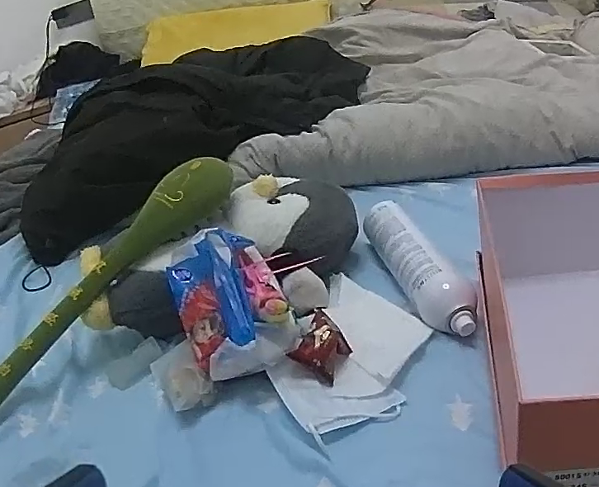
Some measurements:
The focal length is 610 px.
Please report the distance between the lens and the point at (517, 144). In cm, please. I'd estimate 82.2 cm.
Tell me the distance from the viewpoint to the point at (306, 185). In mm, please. About 694 mm from the camera.
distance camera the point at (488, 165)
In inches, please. It's about 33.1 in away.
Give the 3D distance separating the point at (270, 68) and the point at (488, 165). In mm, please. Straight line: 527 mm.
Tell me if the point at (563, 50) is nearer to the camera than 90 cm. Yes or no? no
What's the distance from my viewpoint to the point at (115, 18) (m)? It's about 2.085 m away.
